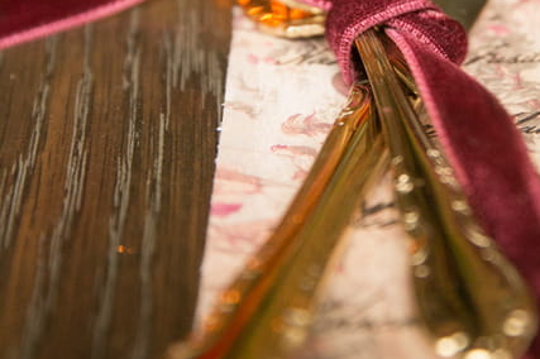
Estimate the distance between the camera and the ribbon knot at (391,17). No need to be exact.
about 324 mm
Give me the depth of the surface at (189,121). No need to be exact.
about 335 mm
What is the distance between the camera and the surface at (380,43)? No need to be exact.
about 328 mm
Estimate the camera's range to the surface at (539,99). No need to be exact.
about 334 mm
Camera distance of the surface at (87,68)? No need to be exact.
about 352 mm
